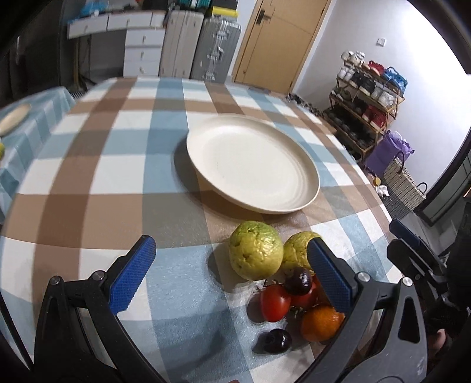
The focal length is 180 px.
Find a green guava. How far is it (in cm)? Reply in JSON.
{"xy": [255, 245], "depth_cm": 15.4}
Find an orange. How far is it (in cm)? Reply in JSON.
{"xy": [321, 322], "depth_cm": 12.2}
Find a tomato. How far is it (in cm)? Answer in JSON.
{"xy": [275, 299], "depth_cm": 14.3}
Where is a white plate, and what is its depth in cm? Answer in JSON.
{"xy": [252, 164], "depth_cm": 30.1}
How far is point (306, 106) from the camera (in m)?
2.17
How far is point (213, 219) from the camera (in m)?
0.22
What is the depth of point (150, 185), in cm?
22.0
